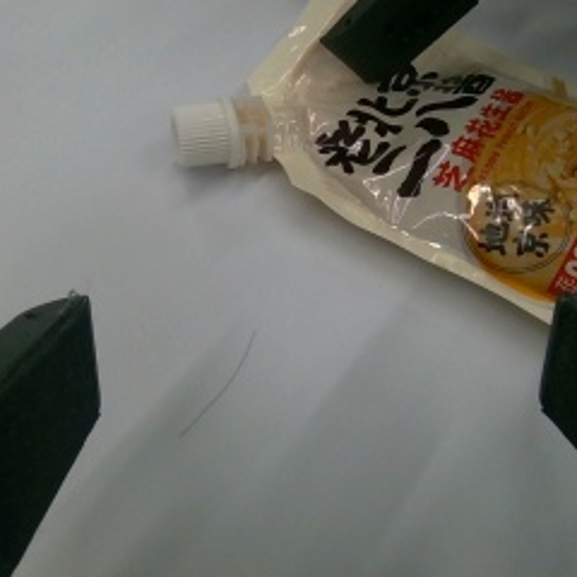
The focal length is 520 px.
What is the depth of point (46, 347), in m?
0.07
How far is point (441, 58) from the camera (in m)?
0.17
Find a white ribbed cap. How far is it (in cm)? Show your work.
Position in the image: (205, 126)
Edge pixels: (203, 103), (212, 165)
Apparent size = √((212 − 203)² + (165 − 103)²) = 63 px
Actual size ≈ 1.8 cm
Depth = focal length × actual size ÷ apparent size = 520 × 1.8 ÷ 63 = 14.9 cm
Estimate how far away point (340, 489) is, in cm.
11.5
